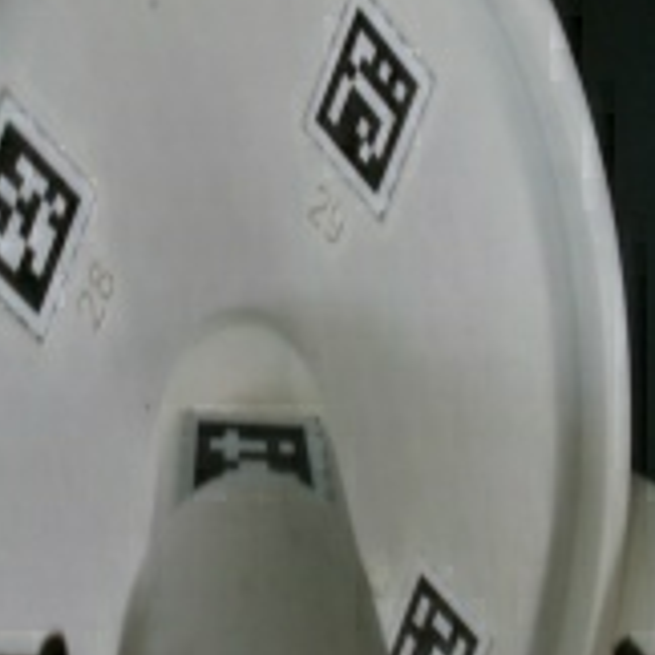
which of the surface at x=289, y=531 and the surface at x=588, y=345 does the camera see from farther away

the surface at x=588, y=345

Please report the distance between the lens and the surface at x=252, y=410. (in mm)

138 millimeters

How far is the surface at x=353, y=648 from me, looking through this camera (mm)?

78 millimeters

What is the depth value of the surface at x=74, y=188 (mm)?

154 millimeters

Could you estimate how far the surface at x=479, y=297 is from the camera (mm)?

171 millimeters

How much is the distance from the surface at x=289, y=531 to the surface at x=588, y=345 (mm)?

109 millimeters

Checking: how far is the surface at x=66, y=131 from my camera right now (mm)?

153 millimeters

